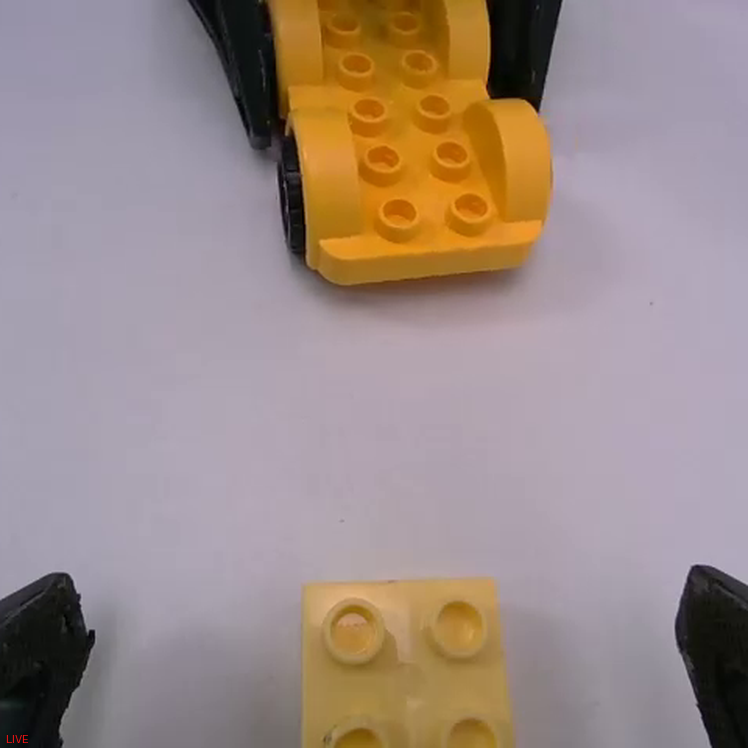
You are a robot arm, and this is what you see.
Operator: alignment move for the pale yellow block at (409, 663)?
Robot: right by 0.004 meters, then down by 0.007 meters
